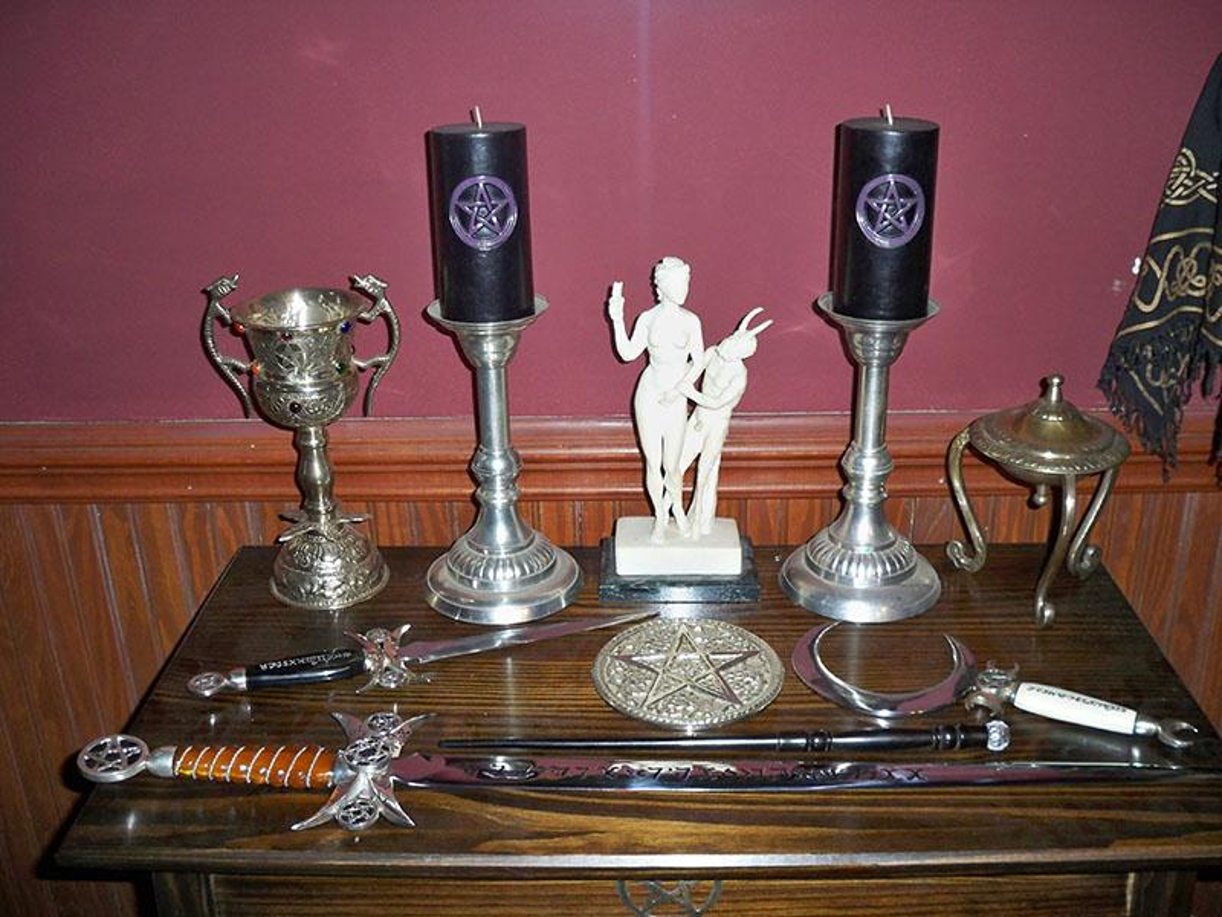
How long is the silver candlestick holder at 863,529 in actual size in m? A rough figure will do. Just the number.
0.2
Estimate the distance from the camera to the black pillar candle at 480,222. Use m. A rough figure will do. Just the number.
1.3
distance the chalice bowl at 307,405 and the black pillar candle at 480,222
Use m. A rough figure will do. Just the number.
0.2
Can you tell whether the black pillar candle at 480,222 is broader than 0.1 m? Reply YES or NO.
NO.
Which would need a longer box to fit in, the silver pentacle disc at 688,673 or the statue of two figures at 680,428?
statue of two figures
